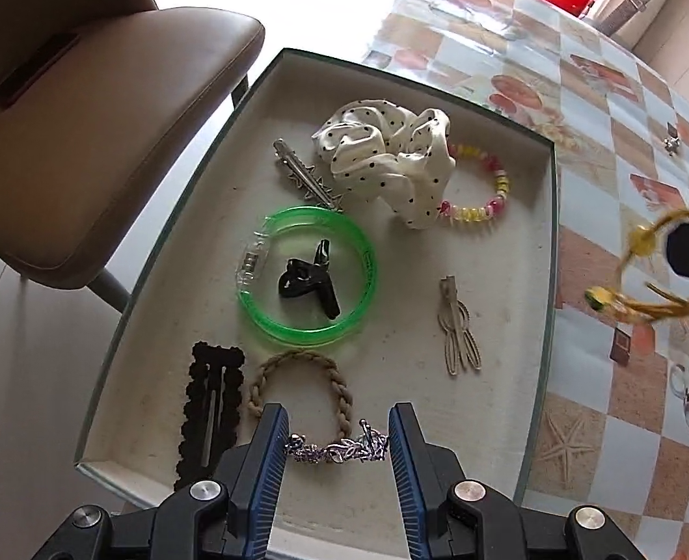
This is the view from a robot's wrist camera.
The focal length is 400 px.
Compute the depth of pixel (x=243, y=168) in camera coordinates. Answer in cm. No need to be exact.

25 centimeters

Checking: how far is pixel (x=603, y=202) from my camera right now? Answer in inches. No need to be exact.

11 inches

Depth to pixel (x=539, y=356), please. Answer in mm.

197 millimeters

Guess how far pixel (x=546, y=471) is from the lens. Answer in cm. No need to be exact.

20 centimeters

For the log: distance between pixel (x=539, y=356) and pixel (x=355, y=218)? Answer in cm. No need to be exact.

13 centimeters

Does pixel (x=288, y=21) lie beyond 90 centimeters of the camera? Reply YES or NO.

YES

